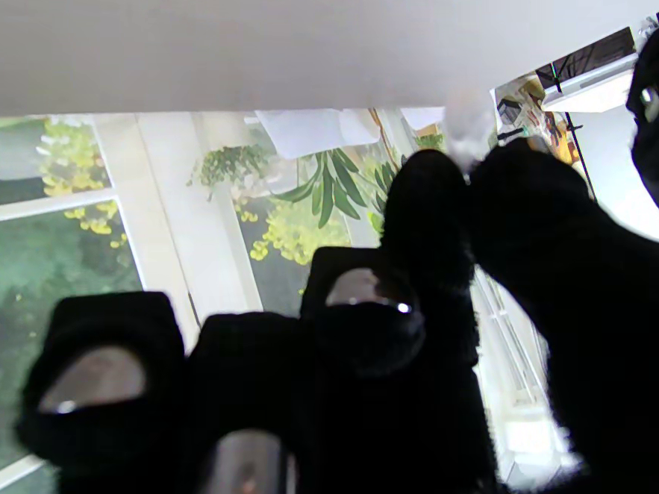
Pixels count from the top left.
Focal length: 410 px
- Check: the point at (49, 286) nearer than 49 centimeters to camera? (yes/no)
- yes
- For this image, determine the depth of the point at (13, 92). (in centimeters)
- 30.0 centimeters
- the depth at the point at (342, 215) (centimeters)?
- 63.0 centimeters
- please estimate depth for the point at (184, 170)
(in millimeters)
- 452 millimeters
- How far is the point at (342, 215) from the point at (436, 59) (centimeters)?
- 25.9 centimeters
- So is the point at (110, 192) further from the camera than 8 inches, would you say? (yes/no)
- yes
